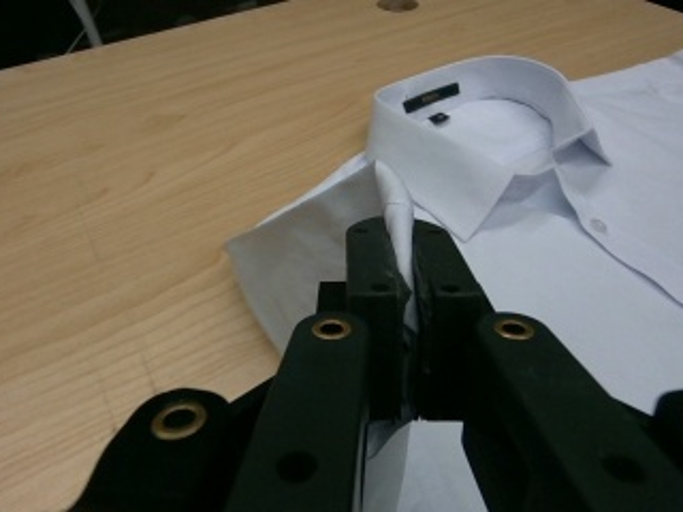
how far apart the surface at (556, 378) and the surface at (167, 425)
5 centimetres
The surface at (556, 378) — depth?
6 centimetres
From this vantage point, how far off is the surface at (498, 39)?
47 centimetres
